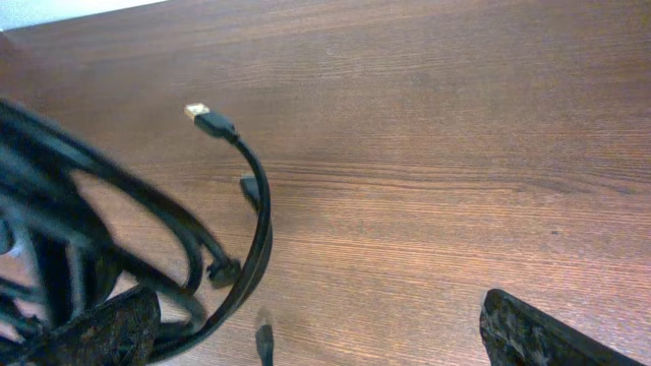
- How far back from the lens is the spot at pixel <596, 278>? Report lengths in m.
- 0.30m.
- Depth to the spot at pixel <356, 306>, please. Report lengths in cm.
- 34cm.
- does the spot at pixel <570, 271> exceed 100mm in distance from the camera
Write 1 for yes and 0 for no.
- 1
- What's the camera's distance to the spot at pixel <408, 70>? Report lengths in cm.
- 45cm.
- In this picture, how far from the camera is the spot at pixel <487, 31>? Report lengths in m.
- 0.44m.
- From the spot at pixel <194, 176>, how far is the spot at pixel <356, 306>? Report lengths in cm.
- 29cm.
